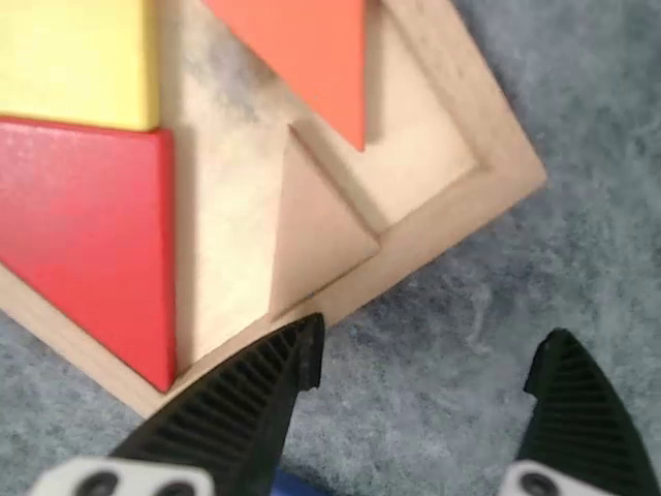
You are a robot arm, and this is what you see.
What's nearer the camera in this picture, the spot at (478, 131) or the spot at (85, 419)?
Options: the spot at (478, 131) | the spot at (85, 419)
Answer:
the spot at (478, 131)
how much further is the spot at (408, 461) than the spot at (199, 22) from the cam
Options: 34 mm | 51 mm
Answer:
51 mm
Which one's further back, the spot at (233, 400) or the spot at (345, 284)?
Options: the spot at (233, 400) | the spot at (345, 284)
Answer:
the spot at (345, 284)
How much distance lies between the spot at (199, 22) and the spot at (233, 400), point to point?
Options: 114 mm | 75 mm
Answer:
75 mm
